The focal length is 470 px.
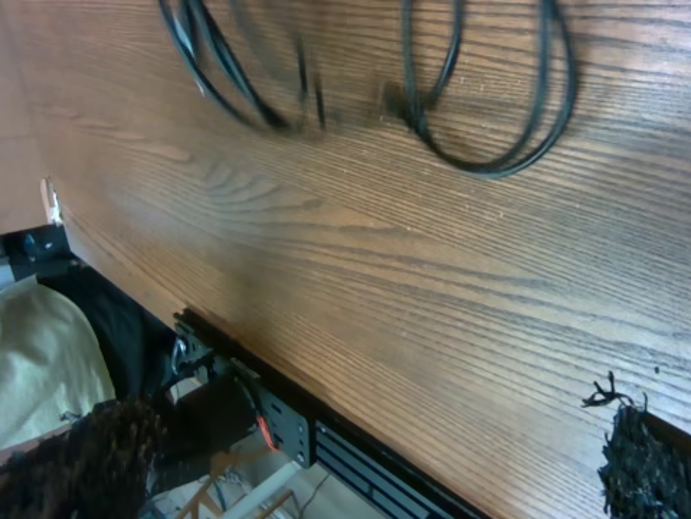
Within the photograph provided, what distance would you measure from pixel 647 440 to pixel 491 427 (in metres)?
0.254

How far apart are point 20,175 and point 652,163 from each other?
0.883 metres

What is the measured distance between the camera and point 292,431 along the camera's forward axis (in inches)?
17.84

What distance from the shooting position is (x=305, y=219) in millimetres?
380

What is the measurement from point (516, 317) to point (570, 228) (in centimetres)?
6.7

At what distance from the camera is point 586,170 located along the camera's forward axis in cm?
21.8

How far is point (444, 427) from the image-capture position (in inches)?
13.67

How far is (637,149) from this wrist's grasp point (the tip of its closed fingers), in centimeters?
18.3

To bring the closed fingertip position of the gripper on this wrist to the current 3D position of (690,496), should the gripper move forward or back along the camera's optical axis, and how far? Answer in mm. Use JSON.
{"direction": "back", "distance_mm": 27}

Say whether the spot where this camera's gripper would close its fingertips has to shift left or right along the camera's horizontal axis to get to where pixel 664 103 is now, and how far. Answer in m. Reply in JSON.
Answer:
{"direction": "right", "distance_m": 0.128}

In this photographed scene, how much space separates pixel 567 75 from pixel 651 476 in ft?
0.622

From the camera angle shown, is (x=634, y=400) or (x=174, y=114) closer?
(x=634, y=400)

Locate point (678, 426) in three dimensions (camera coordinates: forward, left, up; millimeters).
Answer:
(224, -171, -86)

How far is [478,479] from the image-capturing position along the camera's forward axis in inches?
13.36

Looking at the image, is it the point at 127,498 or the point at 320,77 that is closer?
the point at 127,498

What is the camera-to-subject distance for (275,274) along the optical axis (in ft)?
1.440

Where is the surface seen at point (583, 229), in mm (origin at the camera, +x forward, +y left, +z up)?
(228, -122, 15)

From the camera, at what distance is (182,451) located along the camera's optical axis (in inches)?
17.07

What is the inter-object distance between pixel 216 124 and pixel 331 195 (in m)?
0.147

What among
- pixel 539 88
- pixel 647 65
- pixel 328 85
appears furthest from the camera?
pixel 328 85

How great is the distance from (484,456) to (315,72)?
0.295m

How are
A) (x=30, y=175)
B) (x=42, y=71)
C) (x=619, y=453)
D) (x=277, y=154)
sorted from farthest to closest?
1. (x=30, y=175)
2. (x=42, y=71)
3. (x=277, y=154)
4. (x=619, y=453)

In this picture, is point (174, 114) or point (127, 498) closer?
point (127, 498)

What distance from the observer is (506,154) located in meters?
0.244

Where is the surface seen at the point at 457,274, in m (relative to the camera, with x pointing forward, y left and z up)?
(0.293, -0.072, -0.010)

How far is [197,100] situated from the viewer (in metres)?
0.434

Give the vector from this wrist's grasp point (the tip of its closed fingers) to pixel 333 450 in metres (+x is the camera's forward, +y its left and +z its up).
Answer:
(0.337, 0.018, -0.141)
